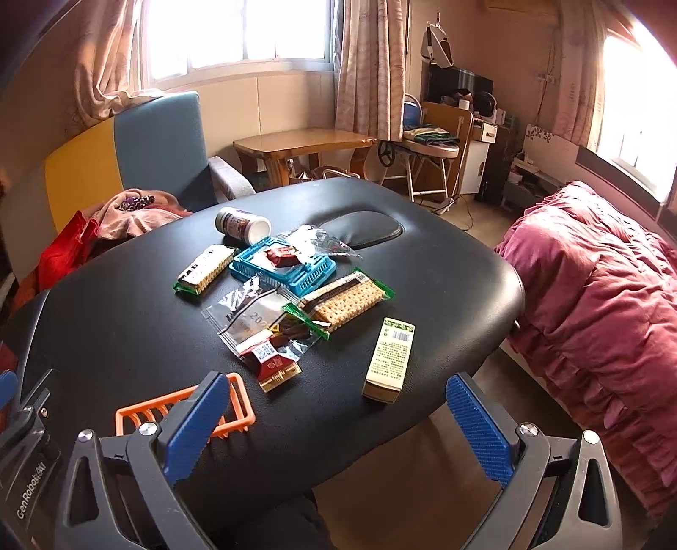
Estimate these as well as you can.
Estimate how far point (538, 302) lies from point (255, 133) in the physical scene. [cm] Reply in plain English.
Just about 148.4 centimetres.
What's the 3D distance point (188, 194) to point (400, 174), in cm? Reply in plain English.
It comes to 144.5 centimetres.
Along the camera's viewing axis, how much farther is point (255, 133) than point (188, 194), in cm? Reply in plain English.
30.4 centimetres behind.
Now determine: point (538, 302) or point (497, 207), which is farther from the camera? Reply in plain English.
point (497, 207)
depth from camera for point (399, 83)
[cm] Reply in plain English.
Roughly 109.1 centimetres.
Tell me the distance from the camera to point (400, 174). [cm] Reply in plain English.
The depth is 172.9 centimetres.
